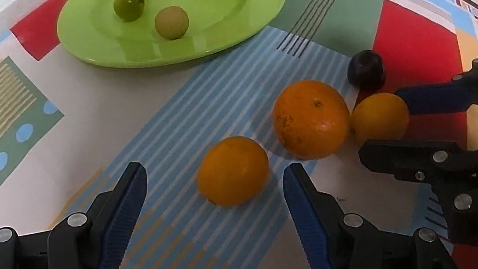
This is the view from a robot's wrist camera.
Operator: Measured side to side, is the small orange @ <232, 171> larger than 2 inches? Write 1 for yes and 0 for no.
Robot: 0
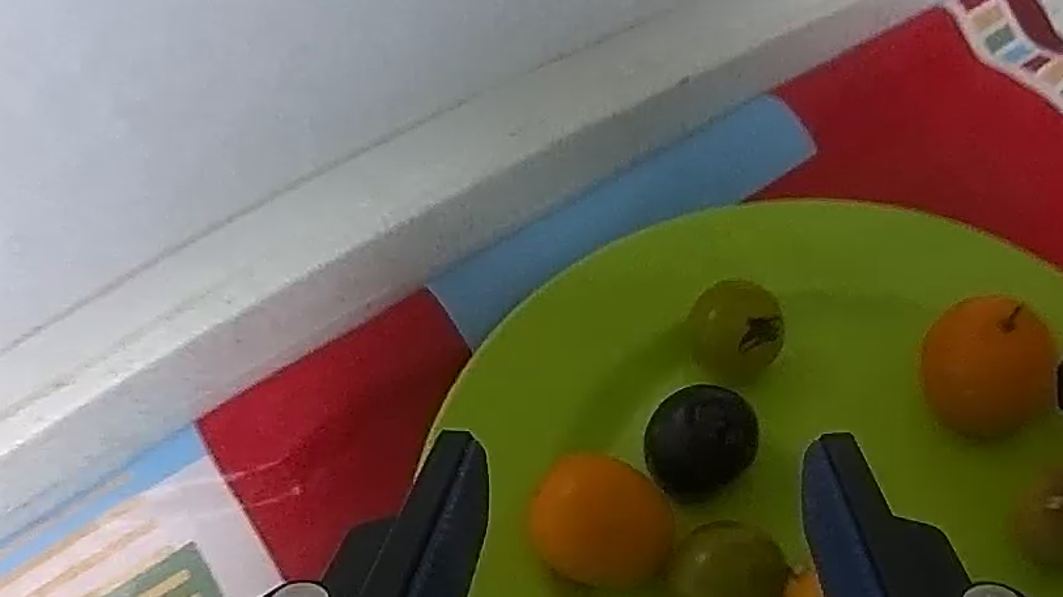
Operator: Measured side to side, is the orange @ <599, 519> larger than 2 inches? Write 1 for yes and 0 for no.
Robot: 0
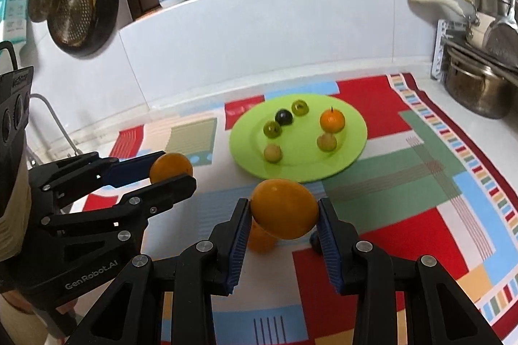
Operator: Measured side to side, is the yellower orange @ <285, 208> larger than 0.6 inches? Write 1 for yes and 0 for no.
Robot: 1
